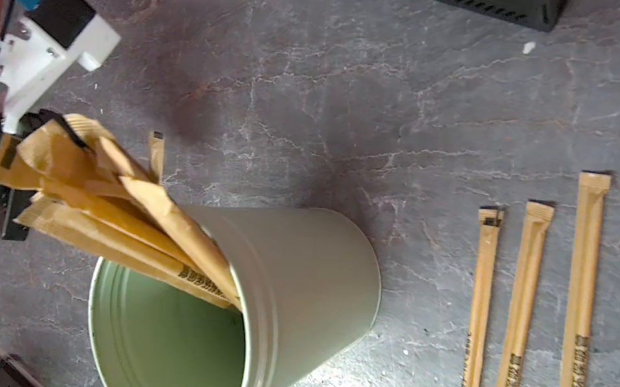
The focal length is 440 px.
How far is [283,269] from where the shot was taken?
0.692ft

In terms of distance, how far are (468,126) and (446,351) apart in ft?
0.458

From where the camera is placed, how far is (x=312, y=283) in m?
0.228

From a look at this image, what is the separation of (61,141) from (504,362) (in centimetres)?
26.5

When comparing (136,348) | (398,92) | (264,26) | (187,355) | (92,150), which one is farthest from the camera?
(264,26)

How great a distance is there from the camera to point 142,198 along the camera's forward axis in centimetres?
15.6

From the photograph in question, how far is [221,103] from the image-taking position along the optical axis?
39.3cm

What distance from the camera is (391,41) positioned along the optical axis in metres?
0.317

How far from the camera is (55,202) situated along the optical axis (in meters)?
0.145

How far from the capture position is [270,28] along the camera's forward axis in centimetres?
37.0

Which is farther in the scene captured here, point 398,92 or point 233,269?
point 398,92

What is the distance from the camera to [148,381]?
231 millimetres

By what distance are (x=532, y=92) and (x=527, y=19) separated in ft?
0.132

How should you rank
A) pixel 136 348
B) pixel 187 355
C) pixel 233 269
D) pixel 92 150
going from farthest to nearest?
pixel 187 355 → pixel 136 348 → pixel 233 269 → pixel 92 150

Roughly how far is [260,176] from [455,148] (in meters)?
0.159

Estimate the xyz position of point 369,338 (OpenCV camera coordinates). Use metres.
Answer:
(0.043, 0.099, 0.316)

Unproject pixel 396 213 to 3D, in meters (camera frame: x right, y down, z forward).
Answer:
(0.061, 0.013, 0.310)

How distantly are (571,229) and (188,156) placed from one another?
31.3cm

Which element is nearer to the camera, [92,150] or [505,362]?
[92,150]

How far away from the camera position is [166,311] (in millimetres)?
262

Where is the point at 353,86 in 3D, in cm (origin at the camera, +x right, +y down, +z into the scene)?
(3.2, -7.5, 33.1)

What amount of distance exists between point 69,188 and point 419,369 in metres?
0.246

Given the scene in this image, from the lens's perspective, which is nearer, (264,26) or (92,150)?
(92,150)
